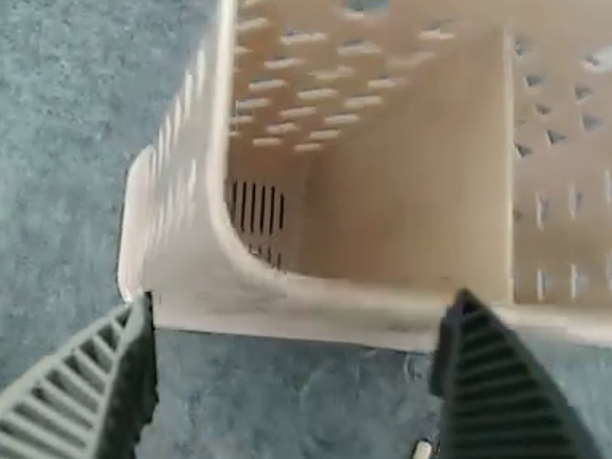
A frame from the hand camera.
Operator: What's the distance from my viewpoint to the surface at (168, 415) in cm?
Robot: 26.4 cm
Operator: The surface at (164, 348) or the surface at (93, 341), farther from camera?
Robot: The surface at (164, 348)
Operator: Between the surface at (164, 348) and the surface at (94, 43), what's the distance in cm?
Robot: 12.5 cm
